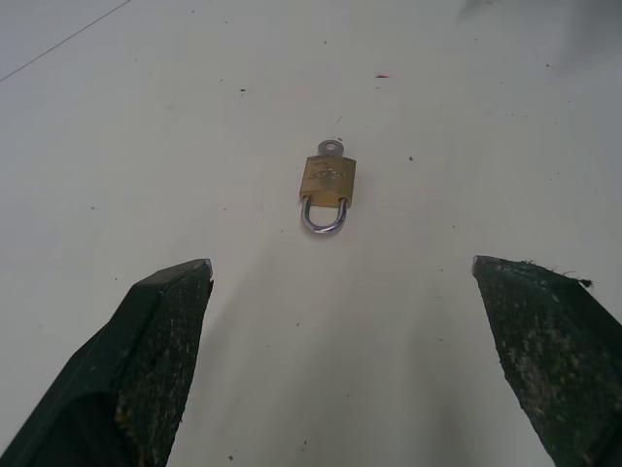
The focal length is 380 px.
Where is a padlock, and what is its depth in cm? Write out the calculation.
Location: (327, 187)
Edges: (301, 182), (352, 191)
Size in the image = √((352 - 301)² + (191 - 182)²) = 52 px
Real size ≈ 2.3 cm
Distance = focal length × real size / size in the image = 380 × 2.3 / 52 = 16.8 cm
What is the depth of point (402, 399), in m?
0.12
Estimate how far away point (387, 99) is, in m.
0.20
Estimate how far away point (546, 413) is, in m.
0.07
